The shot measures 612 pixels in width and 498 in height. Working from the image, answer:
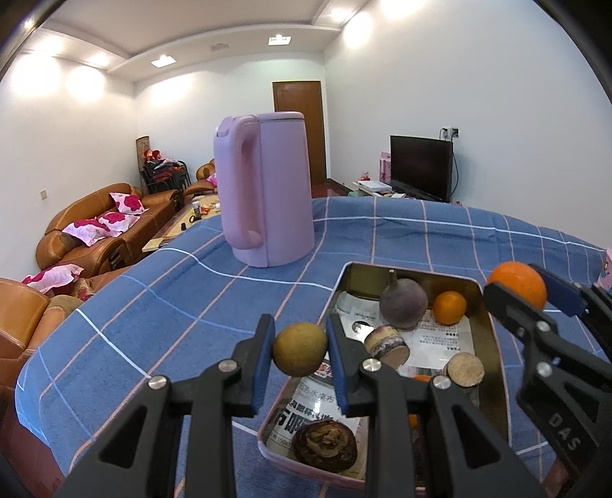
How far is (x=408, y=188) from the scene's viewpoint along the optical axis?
1762mm

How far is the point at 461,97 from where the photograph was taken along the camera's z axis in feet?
3.322

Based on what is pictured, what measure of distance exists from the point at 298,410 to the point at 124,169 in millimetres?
4237

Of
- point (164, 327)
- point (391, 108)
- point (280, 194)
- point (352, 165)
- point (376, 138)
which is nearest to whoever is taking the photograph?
point (164, 327)

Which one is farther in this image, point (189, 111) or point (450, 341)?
point (189, 111)

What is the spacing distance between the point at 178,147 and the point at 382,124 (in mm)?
3373

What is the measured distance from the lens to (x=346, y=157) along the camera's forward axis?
10.978 ft

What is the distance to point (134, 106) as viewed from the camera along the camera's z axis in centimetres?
280.0

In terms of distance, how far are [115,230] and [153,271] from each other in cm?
210.6

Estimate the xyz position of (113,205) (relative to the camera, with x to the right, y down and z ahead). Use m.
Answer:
(-2.280, -0.692, 2.148)

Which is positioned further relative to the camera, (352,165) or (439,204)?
(352,165)

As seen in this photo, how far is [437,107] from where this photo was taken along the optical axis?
1.285 meters

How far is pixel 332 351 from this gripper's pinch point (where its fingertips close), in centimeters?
4.0

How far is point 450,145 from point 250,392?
171.2 cm

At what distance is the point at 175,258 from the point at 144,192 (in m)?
4.074

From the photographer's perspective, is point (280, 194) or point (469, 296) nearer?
point (469, 296)

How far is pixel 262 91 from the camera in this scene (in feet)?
10.788

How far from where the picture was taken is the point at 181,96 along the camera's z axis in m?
3.001

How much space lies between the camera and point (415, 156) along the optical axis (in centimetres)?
155.6

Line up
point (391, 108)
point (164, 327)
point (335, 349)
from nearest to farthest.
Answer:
point (335, 349), point (164, 327), point (391, 108)

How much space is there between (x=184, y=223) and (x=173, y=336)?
1.554 meters

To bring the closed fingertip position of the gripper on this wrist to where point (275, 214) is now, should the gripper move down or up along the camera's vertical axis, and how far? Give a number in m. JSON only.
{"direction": "up", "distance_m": 0.098}

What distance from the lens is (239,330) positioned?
22.9cm

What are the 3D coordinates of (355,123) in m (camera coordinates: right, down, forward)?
(0.773, -1.902, 2.744)

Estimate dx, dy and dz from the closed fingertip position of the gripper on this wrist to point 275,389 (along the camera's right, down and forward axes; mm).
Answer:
(-19, 67, 36)

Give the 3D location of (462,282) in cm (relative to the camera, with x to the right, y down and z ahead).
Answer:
(16.7, 2.1, 19.7)

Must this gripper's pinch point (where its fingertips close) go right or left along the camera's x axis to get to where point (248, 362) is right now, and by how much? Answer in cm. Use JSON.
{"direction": "left", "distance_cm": 1.9}
